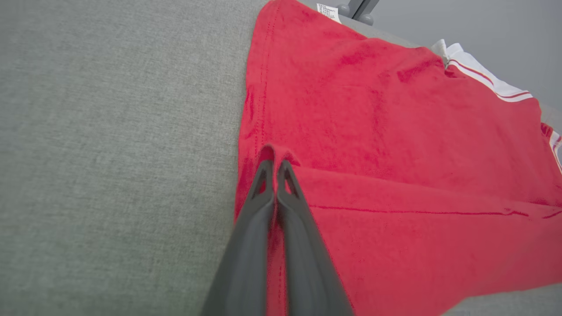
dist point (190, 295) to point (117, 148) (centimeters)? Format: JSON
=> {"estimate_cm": 9.2}
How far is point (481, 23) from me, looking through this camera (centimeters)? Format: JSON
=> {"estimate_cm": 50.9}
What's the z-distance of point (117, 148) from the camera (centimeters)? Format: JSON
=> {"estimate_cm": 12.4}
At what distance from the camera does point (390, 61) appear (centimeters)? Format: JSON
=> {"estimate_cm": 22.1}
